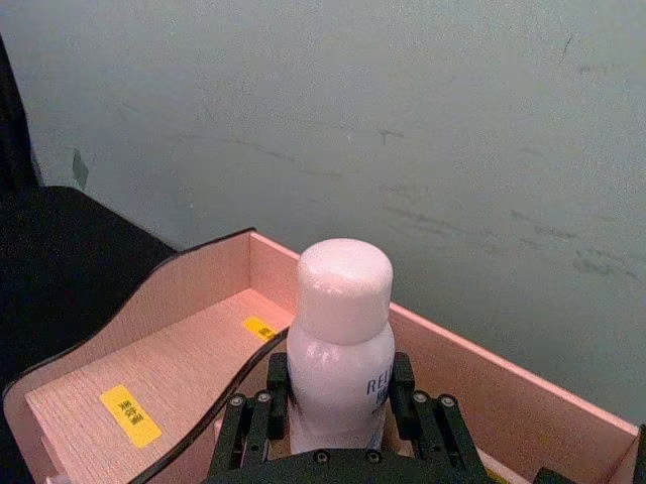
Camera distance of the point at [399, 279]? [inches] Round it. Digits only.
14
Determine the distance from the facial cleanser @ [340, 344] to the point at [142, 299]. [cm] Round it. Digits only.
19
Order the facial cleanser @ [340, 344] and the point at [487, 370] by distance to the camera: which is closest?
facial cleanser @ [340, 344]
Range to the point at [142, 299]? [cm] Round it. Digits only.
27
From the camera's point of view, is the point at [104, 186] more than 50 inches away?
No.
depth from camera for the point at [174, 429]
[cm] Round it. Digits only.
22
